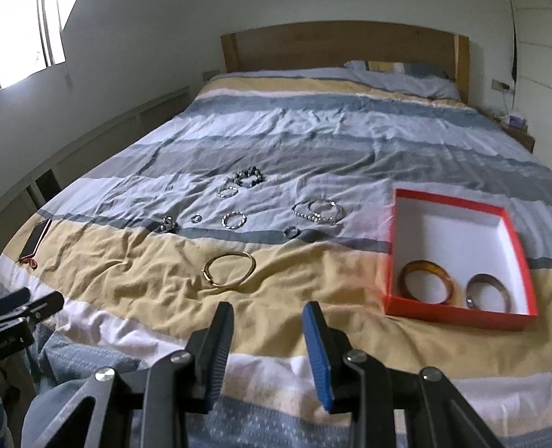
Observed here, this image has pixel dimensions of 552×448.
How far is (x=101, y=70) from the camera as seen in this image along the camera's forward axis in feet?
3.706

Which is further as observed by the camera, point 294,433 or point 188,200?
point 188,200

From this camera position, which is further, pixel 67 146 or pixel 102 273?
pixel 67 146

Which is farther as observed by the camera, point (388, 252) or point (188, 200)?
point (188, 200)

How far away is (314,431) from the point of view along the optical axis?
0.156m

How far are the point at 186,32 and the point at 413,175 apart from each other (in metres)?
2.183

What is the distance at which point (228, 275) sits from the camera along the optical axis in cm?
32.3

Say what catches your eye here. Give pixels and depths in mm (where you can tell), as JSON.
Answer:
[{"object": "phone", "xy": [35, 240]}, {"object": "dark beaded bracelet", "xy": [249, 174]}, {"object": "grey bangle", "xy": [486, 291]}, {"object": "red box", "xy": [521, 260]}, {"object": "wooden headboard", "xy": [340, 42], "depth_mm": 1423}, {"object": "amber bangle", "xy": [427, 282]}]

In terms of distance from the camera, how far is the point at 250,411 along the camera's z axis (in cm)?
17.4

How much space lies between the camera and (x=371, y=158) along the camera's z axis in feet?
1.791

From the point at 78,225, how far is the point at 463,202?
773 millimetres

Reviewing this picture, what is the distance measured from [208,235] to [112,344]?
220 millimetres

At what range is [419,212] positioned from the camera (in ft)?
1.219

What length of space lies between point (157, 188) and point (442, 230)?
1.900 feet

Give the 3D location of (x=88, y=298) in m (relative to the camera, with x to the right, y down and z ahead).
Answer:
(-0.291, 0.110, 0.308)

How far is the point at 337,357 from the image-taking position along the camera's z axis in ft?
0.236

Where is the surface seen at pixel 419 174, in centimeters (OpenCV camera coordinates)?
(29.6, -10.5, 46.6)

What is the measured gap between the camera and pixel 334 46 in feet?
4.763
